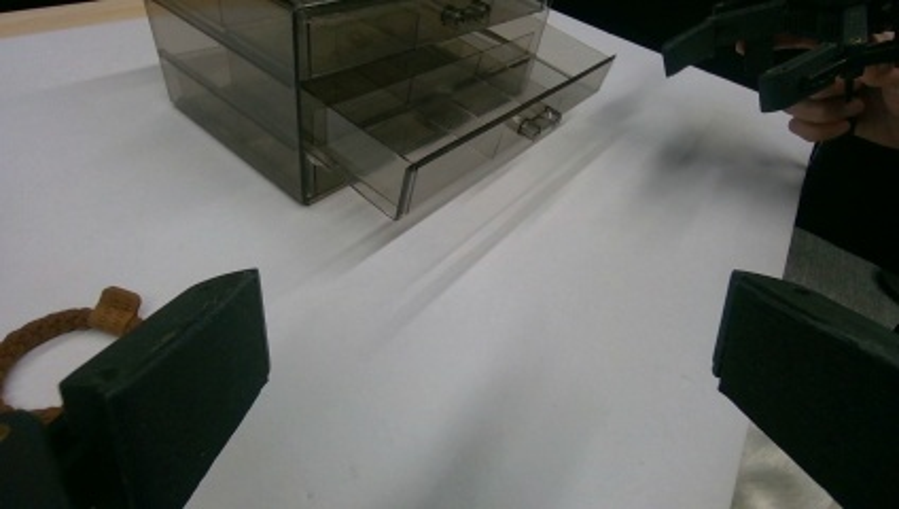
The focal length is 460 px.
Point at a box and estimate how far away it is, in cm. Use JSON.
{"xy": [369, 94], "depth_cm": 24.7}
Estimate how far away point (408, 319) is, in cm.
22.1
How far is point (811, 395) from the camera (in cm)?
6.9
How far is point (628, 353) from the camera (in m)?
0.230
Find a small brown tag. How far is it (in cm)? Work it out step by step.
Location: (113, 319)
Endpoints: (110, 331), (124, 289)
Size in the image = √((124 − 110)² + (331 − 289)²) = 44 px
Real size ≈ 1.7 cm
Distance = focal length × real size / size in the image = 460 × 1.7 / 44 = 17.8 cm
